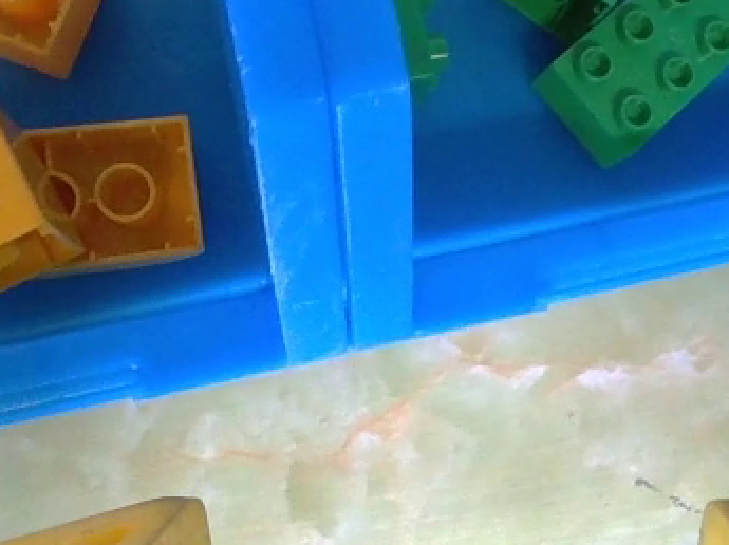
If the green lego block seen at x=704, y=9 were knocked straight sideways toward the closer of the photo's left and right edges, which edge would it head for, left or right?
right
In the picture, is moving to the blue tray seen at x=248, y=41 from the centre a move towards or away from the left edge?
towards
